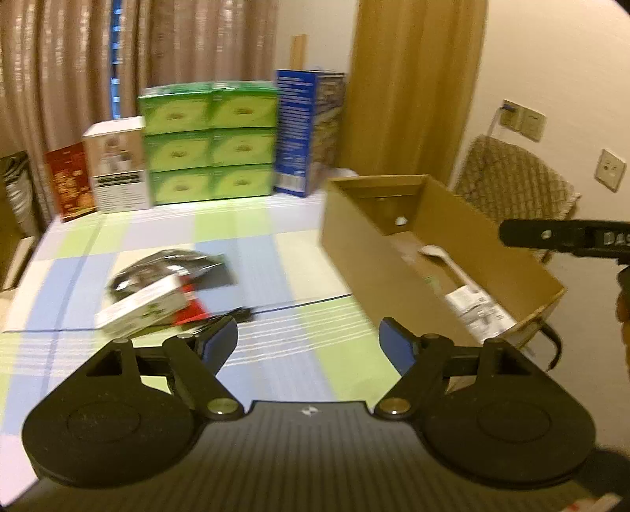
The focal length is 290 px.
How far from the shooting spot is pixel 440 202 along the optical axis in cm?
49.8

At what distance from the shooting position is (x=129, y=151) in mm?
475

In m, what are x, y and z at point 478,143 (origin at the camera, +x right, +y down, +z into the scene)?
(0.558, -0.352, 0.806)

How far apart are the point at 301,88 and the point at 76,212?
0.550 metres

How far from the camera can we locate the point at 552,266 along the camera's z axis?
26.34 inches

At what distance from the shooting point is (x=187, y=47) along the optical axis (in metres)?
1.072

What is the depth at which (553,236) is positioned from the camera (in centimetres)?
13.7

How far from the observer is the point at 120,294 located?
328 mm

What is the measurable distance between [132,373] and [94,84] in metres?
1.583

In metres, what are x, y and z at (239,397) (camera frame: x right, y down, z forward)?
(-0.078, 0.162, 0.289)

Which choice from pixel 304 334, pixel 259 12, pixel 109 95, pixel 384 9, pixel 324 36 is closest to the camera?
pixel 304 334

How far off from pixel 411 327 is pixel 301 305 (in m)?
0.165

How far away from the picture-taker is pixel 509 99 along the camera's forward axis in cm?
69.7

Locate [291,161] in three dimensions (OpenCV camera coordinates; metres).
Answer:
(-0.040, -0.192, 0.616)

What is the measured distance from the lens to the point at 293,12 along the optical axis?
3.043 feet

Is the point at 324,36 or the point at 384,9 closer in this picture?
the point at 384,9

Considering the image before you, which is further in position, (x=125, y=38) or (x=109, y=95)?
(x=109, y=95)

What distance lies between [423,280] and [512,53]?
0.926m

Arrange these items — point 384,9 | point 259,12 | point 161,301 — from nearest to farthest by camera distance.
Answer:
point 161,301 < point 384,9 < point 259,12

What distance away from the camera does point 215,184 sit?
591mm

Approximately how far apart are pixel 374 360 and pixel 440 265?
253 millimetres

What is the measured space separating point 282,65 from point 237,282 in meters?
1.113
